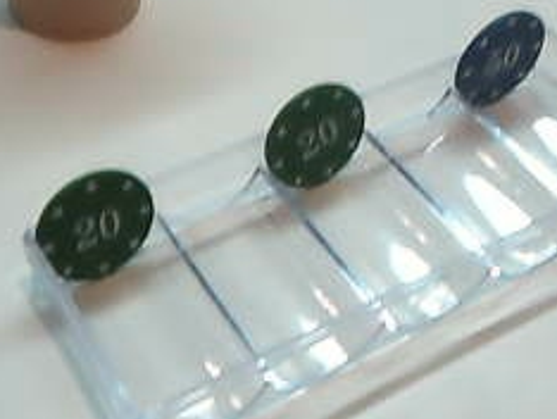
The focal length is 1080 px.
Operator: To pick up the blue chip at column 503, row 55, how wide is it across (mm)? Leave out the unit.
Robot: 41
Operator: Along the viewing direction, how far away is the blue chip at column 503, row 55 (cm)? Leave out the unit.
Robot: 39.0
